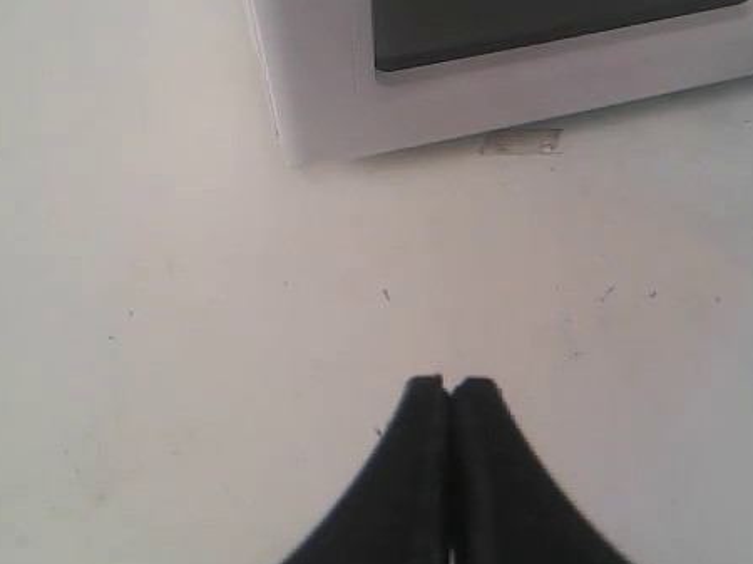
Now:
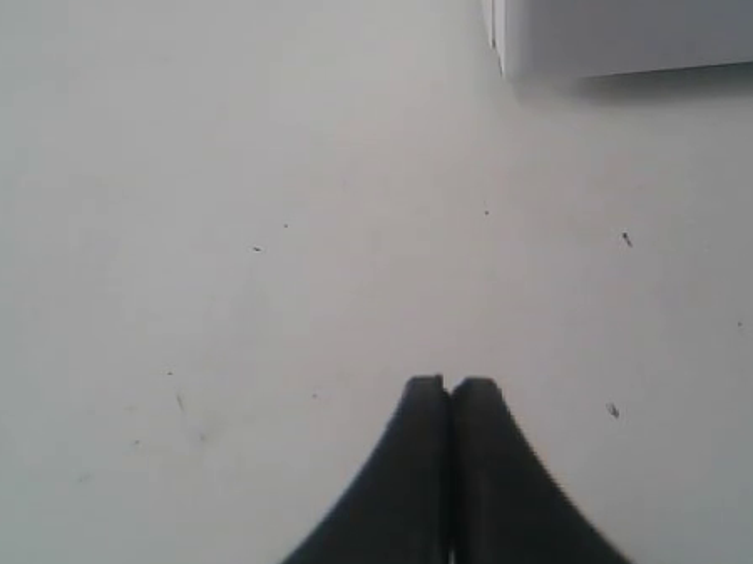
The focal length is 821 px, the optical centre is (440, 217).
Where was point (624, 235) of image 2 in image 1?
[383, 292]
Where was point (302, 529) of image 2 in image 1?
[180, 551]
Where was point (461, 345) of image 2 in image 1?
[273, 400]
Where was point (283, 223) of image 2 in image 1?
[129, 310]
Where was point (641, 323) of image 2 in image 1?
[393, 365]
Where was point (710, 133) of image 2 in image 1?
[444, 192]
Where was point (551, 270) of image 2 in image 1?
[333, 329]
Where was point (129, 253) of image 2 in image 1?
[10, 352]
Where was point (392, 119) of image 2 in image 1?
[204, 199]
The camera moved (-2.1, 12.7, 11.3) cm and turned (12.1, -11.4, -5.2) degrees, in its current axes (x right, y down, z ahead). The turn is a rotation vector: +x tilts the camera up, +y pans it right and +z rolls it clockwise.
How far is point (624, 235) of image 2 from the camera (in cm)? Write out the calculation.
Match in image 1: (383, 292)
Lens distortion: small
Without the rotation = (383, 292) rotated by (-12.1, 11.4, 5.2) degrees = (533, 476)
Shift in y = 476 - 235 = 241 px
Pixels from centre = 476 - 217 = 259 px
Depth = (focal length × move down - pixels from centre × move ahead) / shift = (821 × 12.7 - 259 × 11.3) / 241 = (10426.7 - 2926.7) / 241 = 7500 / 241 = 31.1 cm
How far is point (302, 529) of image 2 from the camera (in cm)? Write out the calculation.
Match in image 1: (180, 551)
Lens distortion: small
Without the rotation = (180, 551) rotated by (-12.1, 11.4, 5.2) degrees = (294, 732)
Shift in y = 732 - 529 = 203 px
Pixels from centre = 732 - 217 = 515 px
Depth = (focal length × move down - pixels from centre × move ahead) / shift = (821 × 12.7 - 515 × 11.3) / 203 = (10426.7 - 5819.5) / 203 = 4607.2 / 203 = 22.7 cm
